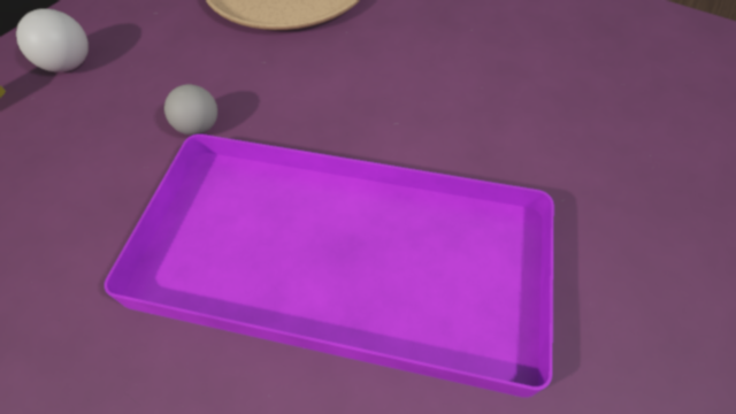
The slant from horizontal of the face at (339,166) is 90°.
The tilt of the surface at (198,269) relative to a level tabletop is 0°.
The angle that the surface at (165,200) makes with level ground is 89°.
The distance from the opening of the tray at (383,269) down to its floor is 2.2 centimeters.
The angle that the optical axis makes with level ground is 57°.
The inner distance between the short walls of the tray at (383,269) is 29.1 centimeters.
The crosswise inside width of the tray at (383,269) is 14.1 centimeters.
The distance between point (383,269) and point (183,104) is 21.3 centimeters.
